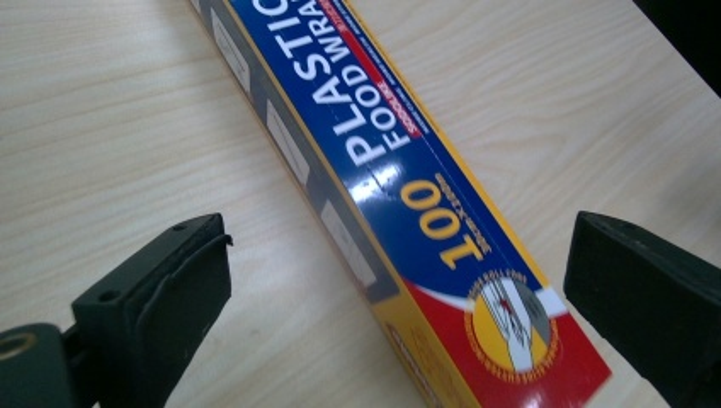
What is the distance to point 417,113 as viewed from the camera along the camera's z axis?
0.486 ft

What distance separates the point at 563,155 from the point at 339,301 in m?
0.178

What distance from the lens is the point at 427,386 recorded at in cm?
14.7

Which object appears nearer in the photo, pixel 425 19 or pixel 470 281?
pixel 470 281

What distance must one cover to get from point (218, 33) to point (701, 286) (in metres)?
0.200

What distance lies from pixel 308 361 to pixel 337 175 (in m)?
0.081

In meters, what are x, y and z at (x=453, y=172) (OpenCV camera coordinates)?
(0.036, -0.012, 0.142)

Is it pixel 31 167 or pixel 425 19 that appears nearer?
pixel 31 167

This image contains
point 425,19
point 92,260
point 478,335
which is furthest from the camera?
point 425,19

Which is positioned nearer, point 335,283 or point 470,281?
point 470,281

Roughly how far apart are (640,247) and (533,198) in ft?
0.510

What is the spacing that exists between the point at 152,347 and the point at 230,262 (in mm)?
101

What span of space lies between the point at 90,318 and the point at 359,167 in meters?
0.092

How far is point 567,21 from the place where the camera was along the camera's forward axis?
0.300 metres

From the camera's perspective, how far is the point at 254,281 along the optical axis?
16.0 centimetres

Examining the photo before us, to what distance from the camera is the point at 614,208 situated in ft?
0.776

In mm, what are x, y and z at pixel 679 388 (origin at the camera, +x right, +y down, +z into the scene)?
(57, 33, 65)

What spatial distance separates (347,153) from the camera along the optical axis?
0.439 ft

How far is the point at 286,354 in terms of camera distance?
6.02 inches

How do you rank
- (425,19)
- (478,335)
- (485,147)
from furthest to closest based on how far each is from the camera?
(425,19) → (485,147) → (478,335)

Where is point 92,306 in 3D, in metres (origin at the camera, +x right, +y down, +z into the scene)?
(-0.041, 0.016, 0.056)

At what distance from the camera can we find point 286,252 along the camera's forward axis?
6.63 inches

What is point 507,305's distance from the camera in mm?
129
